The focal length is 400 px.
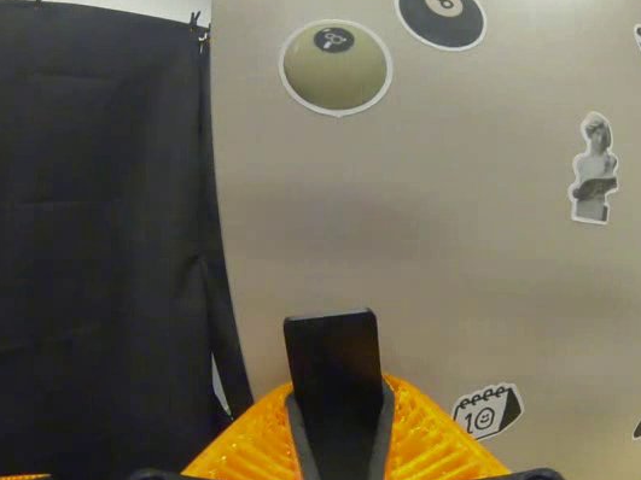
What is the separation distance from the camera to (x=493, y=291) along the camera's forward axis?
0.148 metres

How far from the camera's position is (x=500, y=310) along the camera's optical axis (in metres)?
0.148

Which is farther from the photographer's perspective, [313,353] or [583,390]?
[583,390]

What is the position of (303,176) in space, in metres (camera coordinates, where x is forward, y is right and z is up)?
(0.139, -0.006, 0.026)

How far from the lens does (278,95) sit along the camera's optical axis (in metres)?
0.136

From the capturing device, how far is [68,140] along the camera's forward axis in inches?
15.01

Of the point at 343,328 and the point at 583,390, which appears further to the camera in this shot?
the point at 583,390

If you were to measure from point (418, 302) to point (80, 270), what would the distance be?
39.6 cm

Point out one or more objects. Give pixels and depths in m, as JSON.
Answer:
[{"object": "dark door handle", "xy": [333, 362], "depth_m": 0.122}, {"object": "sticker-covered door", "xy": [464, 259], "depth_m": 0.146}]

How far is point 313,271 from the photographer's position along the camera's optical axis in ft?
0.462

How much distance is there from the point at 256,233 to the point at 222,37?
9.2 cm

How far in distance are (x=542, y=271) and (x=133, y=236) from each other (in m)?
0.426

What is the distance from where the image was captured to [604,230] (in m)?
0.150

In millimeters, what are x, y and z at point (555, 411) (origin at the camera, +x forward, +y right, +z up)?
(153, 119, -104)

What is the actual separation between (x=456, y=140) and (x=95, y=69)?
49.0cm

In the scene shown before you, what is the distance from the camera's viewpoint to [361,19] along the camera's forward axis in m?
0.137

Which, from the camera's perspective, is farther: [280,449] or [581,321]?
[581,321]

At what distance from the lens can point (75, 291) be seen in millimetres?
376
